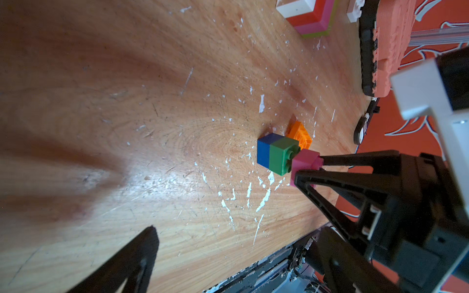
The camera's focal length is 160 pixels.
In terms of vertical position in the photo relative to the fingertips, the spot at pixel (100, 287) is further down.
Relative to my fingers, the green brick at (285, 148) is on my right.
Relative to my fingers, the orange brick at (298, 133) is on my right.
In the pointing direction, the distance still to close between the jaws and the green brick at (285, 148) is 9 centimetres.
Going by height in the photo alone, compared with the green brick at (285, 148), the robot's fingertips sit lower.
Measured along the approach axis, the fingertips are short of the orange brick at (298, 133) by 16 centimetres.
